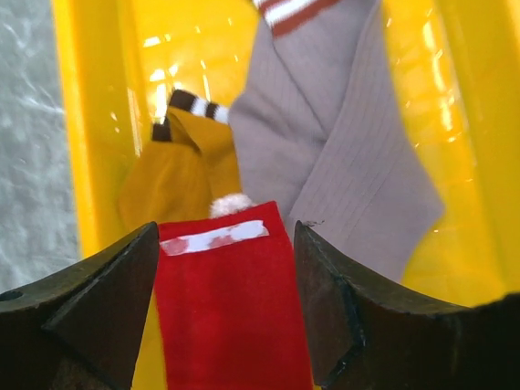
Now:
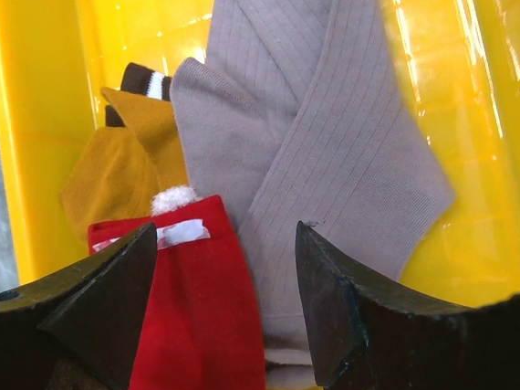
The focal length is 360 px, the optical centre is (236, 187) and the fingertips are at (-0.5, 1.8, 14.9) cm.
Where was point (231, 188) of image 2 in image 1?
[275, 197]
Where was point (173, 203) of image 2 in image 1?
[233, 207]
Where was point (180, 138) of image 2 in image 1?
[236, 154]
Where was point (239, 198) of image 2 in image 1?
[281, 206]
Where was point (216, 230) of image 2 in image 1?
[274, 229]
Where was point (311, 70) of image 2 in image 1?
[337, 107]
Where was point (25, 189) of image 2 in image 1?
[93, 191]
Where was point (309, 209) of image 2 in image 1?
[335, 216]
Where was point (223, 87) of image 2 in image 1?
[269, 115]
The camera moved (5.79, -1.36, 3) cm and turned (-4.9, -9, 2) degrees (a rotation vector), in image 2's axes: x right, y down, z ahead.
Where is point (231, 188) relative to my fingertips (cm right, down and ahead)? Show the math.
In image 1: (275, 197)
Lens distortion: small
With the camera's turn undone = (275, 197) rotated by (4.9, 9, -2) degrees = (334, 164)
Disparity in x = 334 − 231 = 103 px
Pixels from centre = 334 − 236 = 98 px
Depth = (focal length × move right − pixels from centre × move ahead) / disparity = (360 × 5.79 − 98 × 3) / 103 = (2084.4 − 294) / 103 = 1790.4 / 103 = 17.4 cm
Right of the camera = (x − centre x) × depth / focal length = (231 − 236) × 17.4 / 360 = -0.2 cm
Down from the camera = (y − centre y) × depth / focal length = (188 − 187) × 17.4 / 360 = 0.0 cm
Offset = (right, down, depth) − fingertips = (-0.2, 0.0, 17.4) − (-0.5, 1.8, 14.9) = (0.3, -1.8, 2.5) cm
Between the fingers? no
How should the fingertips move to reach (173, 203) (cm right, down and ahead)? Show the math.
In image 1: (233, 207)
Lens distortion: small
With the camera's turn undone = (233, 207) rotated by (4.9, 9, -2) degrees = (290, 175)
Disparity in x = 290 − 173 = 117 px
Pixels from centre = 290 − 236 = 54 px
Depth = (focal length × move right − pixels from centre × move ahead) / disparity = (360 × 5.79 − 54 × 3) / 117 = (2084.4 − 162) / 117 = 1922.4 / 117 = 16.4 cm
Right of the camera = (x − centre x) × depth / focal length = (173 − 236) × 16.4 / 360 = -2.9 cm
Down from the camera = (y − centre y) × depth / focal length = (203 − 187) × 16.4 / 360 = 0.7 cm
Offset = (right, down, depth) − fingertips = (-2.9, 0.7, 16.4) − (-0.5, 1.8, 14.9) = (-2.4, -1.1, 1.5) cm
Between the fingers? no
